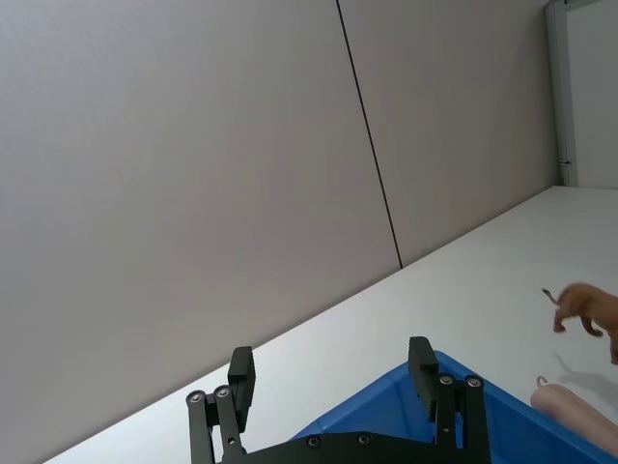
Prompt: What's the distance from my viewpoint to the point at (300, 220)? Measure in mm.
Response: 565mm

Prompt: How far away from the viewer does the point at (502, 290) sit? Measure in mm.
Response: 522mm

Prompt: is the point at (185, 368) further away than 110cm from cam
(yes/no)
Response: no

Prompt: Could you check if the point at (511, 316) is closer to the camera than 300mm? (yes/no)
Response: no

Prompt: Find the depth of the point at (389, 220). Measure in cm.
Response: 64.0cm

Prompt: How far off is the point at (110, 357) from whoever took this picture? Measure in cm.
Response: 47.1cm

